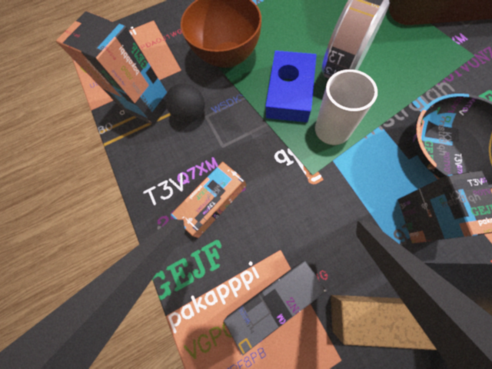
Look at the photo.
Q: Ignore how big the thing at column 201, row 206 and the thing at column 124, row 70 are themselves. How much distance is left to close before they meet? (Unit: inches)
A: 4.2
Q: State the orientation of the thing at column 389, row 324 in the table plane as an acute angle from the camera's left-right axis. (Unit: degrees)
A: 4
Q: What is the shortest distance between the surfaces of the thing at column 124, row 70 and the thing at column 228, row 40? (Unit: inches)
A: 2.0
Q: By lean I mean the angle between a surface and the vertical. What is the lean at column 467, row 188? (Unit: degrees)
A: 90
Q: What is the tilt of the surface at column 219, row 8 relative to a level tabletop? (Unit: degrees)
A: 73
